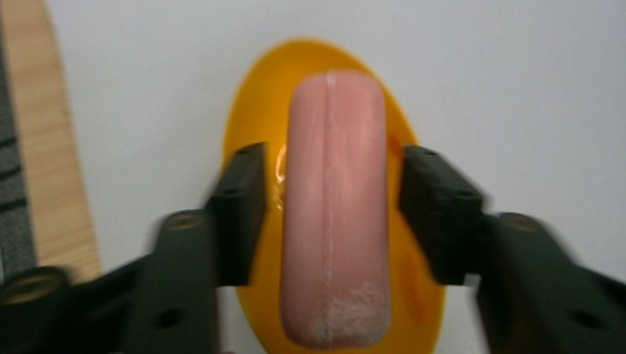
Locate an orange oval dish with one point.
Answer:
(254,111)

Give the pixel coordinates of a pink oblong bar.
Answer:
[335,214]

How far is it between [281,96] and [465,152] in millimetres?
105

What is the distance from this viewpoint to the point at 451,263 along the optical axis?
0.257 ft

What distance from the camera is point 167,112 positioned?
168 mm

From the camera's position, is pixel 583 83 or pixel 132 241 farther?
pixel 583 83

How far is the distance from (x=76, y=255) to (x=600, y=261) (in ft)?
0.84

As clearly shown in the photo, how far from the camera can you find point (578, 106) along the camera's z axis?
0.585 feet

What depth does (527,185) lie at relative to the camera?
0.17 meters

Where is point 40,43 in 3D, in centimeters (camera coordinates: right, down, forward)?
(-15.0, -7.4, 17.5)

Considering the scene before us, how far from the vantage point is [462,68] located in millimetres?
182

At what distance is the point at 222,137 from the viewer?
0.546 feet

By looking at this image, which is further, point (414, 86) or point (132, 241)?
point (414, 86)

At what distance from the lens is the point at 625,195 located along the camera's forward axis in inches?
6.56

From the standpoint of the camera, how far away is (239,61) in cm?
17.7

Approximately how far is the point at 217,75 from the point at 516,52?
17.2 cm

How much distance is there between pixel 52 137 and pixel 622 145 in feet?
0.99

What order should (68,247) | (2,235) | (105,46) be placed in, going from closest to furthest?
(68,247) → (105,46) → (2,235)

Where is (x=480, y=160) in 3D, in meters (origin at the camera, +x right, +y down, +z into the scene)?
(0.088, -0.009, 0.169)
